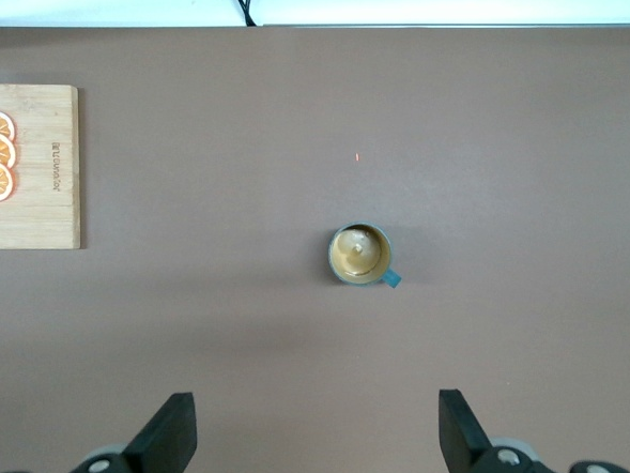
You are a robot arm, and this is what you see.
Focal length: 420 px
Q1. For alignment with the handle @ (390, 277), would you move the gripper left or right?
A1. Right

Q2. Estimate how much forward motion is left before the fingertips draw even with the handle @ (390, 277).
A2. 42.7 cm

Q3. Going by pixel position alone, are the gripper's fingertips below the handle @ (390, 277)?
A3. Yes

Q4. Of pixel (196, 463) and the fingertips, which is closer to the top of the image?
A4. The fingertips

